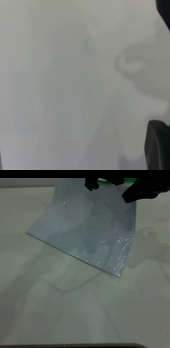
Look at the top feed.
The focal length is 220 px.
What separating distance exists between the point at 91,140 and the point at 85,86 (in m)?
0.07

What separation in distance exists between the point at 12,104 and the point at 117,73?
0.640 feet

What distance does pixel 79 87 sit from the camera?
0.31 m

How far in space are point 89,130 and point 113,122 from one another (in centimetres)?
3.7

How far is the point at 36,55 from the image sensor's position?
0.35 meters

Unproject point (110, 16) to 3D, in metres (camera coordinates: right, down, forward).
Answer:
(0.034, -0.090, 0.291)

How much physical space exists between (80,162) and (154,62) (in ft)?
0.54

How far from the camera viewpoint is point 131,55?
27.3cm

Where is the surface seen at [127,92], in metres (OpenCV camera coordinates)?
(0.052, 0.010, 0.273)

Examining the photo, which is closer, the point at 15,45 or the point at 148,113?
the point at 148,113

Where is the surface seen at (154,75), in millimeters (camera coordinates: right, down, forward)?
(81, -11, 259)

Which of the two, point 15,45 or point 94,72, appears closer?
point 94,72

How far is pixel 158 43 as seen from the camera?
0.26 metres

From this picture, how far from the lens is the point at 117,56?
28.2 cm

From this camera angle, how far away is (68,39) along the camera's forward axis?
12.62 inches

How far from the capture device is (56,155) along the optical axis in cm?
32.6

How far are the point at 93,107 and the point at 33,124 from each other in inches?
4.52

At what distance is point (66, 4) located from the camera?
1.065 ft

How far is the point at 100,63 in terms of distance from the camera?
0.29m

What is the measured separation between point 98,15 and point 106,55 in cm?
5.6

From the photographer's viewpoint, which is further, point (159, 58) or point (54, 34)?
point (54, 34)
